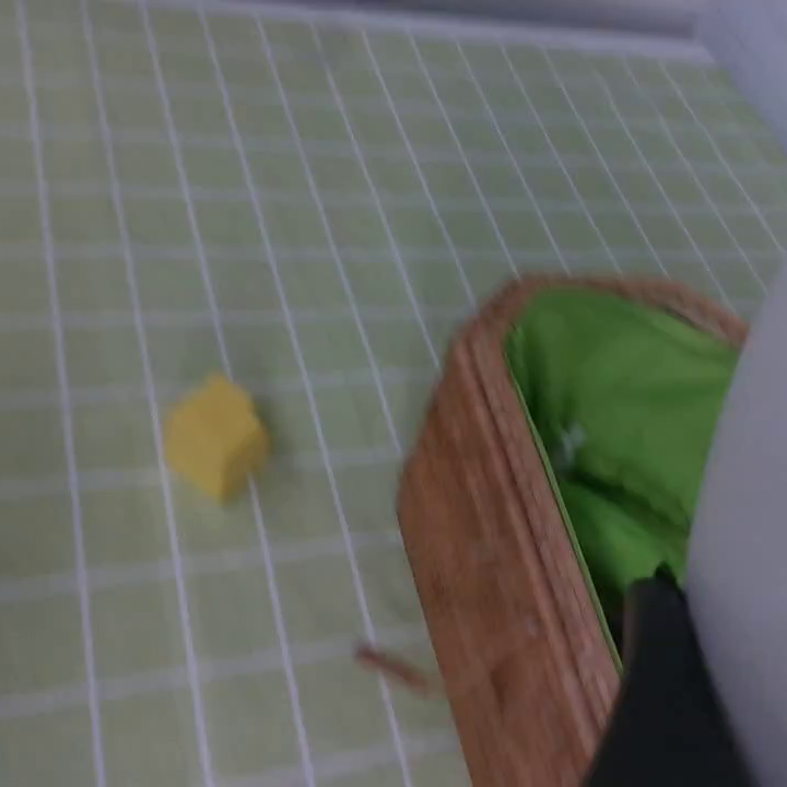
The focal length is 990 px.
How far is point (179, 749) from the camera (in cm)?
42.7
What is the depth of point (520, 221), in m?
0.766
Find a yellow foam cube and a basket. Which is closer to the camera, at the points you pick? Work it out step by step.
Yellow foam cube: at (215, 435), depth ~ 49.3 cm
Basket: at (527, 665), depth ~ 37.6 cm
Comparison: 37.6 < 49.3
Closer to the camera: basket
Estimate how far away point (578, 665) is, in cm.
35.0
